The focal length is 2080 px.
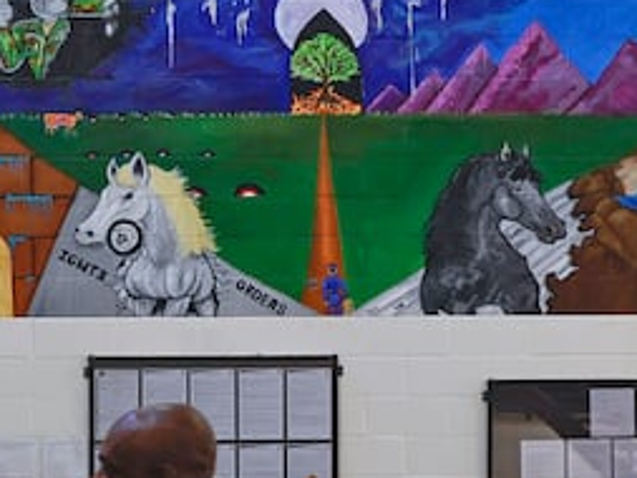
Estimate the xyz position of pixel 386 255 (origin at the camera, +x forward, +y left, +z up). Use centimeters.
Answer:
(805, -26, -6)

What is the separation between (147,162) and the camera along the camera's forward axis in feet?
26.4

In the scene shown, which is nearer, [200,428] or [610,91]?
[200,428]

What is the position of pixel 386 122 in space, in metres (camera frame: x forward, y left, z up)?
(8.09, -0.26, 0.45)

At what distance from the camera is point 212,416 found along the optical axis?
7968 millimetres

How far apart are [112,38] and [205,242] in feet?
2.86

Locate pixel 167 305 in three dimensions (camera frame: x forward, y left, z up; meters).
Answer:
(8.02, 0.58, -0.26)

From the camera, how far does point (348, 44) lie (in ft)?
26.6

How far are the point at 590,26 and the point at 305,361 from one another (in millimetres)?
1719

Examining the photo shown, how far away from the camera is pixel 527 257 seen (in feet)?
26.5

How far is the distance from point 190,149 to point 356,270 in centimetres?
80

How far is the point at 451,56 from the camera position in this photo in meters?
8.11

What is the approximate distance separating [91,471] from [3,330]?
2.10ft

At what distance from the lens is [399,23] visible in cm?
812

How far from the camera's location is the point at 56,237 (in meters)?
8.01

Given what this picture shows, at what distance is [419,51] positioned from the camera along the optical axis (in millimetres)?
8116

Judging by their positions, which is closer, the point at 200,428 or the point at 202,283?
the point at 200,428

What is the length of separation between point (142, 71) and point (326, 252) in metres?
1.00

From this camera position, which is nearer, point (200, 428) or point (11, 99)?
point (200, 428)

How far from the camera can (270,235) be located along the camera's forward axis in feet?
26.4

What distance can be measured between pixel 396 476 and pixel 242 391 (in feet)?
2.23
